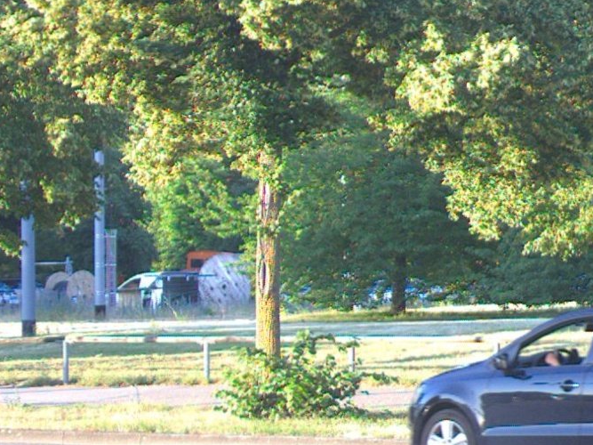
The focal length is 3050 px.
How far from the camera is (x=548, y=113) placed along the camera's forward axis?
33733mm

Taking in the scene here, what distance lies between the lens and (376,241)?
3120 inches

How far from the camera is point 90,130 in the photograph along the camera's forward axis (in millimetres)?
45034

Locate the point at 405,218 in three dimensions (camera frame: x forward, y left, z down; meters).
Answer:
(77.92, -2.79, -0.10)

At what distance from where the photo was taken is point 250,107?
111 ft

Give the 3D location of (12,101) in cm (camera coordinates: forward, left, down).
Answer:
(4590, 423, -179)

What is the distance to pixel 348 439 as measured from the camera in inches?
1180

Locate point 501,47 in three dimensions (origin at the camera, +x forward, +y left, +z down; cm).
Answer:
(3210, -216, -183)

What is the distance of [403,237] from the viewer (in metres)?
78.3

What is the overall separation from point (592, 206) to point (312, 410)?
9076 mm

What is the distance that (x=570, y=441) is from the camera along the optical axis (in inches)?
907

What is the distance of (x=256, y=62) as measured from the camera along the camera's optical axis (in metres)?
33.5

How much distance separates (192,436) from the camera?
3122 cm
